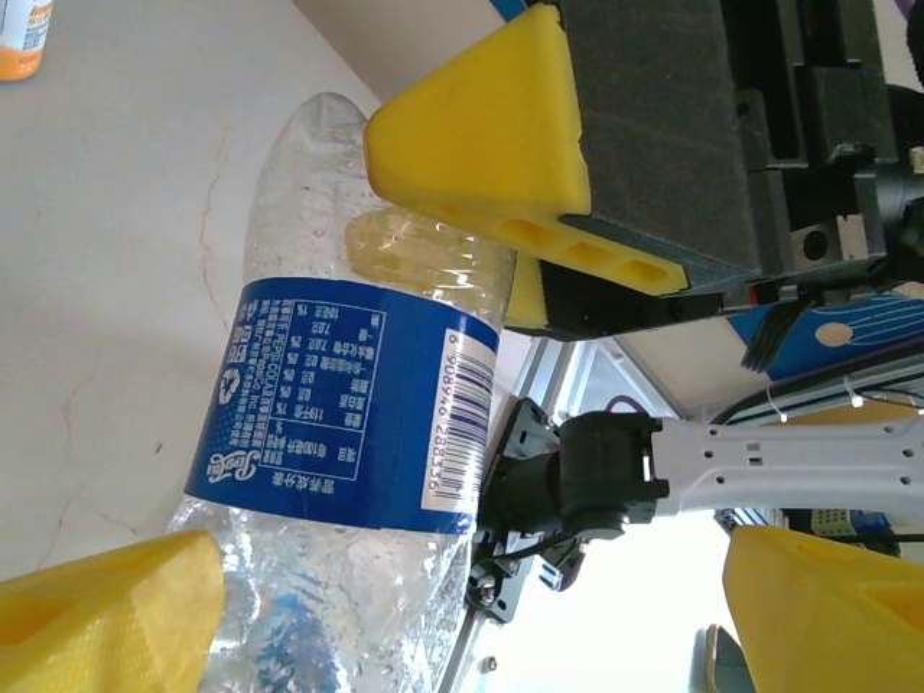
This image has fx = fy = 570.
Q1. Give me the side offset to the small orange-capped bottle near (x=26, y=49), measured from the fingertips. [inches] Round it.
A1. Left 10 in.

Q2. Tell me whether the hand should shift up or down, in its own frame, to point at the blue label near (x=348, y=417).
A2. Up.

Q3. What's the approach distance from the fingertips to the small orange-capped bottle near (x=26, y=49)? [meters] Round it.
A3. 0.30 m.

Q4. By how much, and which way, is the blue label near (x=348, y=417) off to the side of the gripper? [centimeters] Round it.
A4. Left 2 cm.

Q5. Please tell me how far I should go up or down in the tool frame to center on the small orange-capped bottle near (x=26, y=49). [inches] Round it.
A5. Up 3 in.

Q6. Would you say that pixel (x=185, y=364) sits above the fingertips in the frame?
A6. Yes.

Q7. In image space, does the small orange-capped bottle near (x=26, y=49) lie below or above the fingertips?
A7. Above.

